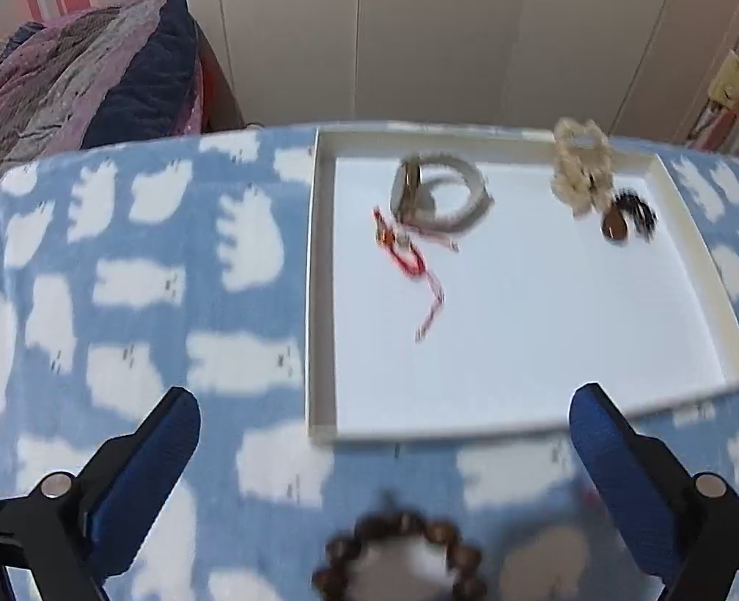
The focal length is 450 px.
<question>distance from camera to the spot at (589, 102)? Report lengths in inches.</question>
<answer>44.1 in.</answer>
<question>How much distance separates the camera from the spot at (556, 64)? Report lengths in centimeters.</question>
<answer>101.8 cm.</answer>
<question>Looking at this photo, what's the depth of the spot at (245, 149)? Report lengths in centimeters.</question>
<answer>36.9 cm.</answer>
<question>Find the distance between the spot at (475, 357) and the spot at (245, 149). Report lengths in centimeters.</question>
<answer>25.7 cm.</answer>
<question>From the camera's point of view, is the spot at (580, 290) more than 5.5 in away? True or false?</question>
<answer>True.</answer>
